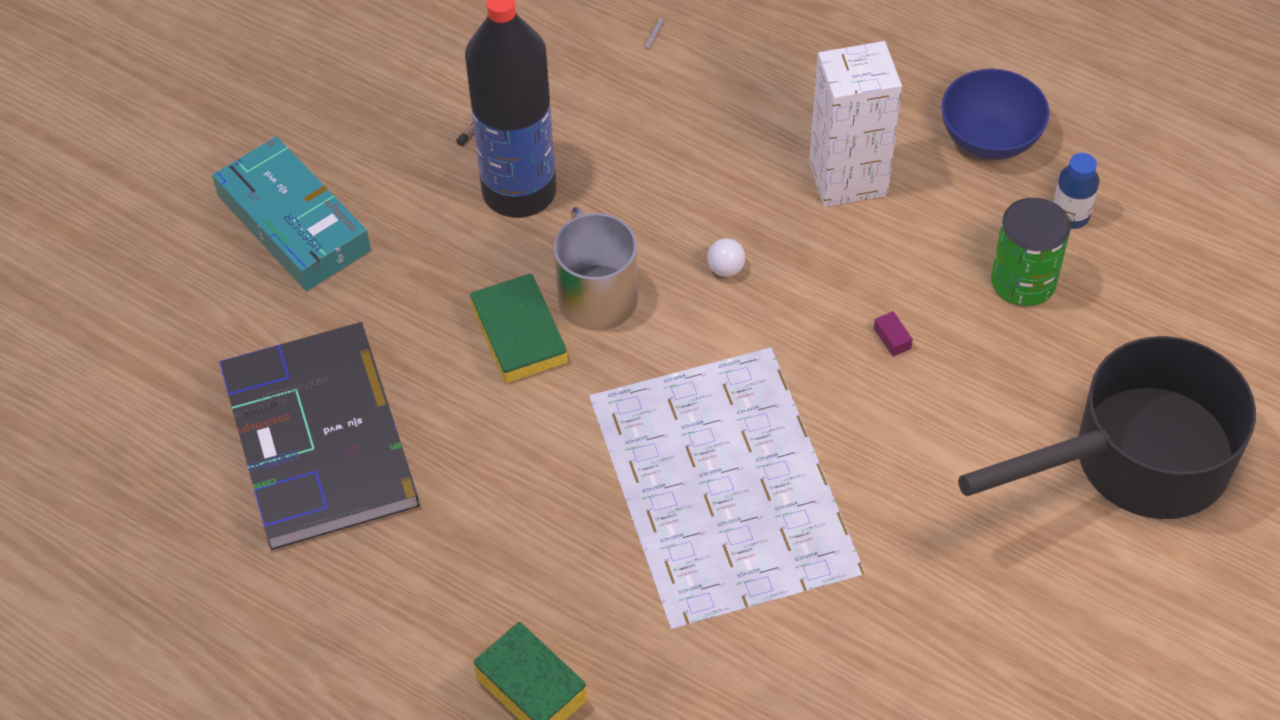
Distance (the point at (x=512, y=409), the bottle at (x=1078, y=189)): 0.68m.
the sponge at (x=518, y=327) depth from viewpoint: 2.33m.
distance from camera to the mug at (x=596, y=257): 2.39m.
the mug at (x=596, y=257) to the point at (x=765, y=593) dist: 0.45m.
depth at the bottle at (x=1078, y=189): 2.37m.
